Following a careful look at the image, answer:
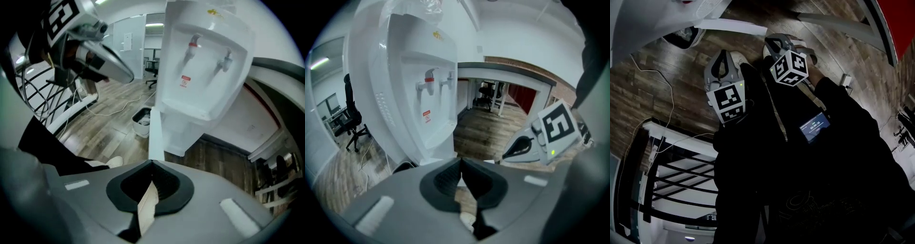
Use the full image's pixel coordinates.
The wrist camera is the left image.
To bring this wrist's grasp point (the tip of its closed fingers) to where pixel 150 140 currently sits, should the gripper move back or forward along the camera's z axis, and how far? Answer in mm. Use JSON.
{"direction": "forward", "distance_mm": 110}

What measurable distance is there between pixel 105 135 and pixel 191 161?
84.9 cm

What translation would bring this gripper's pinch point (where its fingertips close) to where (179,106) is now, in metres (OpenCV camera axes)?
(0.112, -0.119, 0.169)

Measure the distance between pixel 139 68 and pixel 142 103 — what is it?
1.782m

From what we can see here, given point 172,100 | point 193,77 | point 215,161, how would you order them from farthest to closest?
point 215,161 → point 172,100 → point 193,77

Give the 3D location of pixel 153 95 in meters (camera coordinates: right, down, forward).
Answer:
(-0.002, -0.527, 1.332)

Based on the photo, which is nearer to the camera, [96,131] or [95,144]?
[95,144]

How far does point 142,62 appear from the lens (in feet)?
6.070

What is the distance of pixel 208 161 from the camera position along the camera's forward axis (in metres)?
0.534

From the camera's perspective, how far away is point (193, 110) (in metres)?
0.268

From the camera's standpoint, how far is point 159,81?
0.245m

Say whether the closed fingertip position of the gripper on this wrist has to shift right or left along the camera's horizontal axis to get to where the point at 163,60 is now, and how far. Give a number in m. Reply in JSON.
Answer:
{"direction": "right", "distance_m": 0.039}

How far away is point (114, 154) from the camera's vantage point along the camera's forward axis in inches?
20.71

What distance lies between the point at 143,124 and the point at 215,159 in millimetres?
804

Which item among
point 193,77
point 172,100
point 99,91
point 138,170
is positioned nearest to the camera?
point 138,170

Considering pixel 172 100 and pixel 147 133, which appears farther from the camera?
pixel 147 133

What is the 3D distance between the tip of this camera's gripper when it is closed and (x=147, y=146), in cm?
53.3

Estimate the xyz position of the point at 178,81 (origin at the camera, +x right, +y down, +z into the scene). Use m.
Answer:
(0.098, -0.159, 0.243)

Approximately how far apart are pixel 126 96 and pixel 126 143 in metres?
0.932

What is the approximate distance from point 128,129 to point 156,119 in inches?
20.29

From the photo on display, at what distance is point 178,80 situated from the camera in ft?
0.791

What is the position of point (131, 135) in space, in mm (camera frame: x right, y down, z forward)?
(-213, 119, 673)

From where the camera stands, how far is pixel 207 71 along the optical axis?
0.180 metres

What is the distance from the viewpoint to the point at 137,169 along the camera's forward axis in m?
0.077

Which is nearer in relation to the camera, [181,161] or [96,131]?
[181,161]

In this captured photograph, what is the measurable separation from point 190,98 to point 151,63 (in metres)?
1.666

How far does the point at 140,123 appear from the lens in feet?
1.896
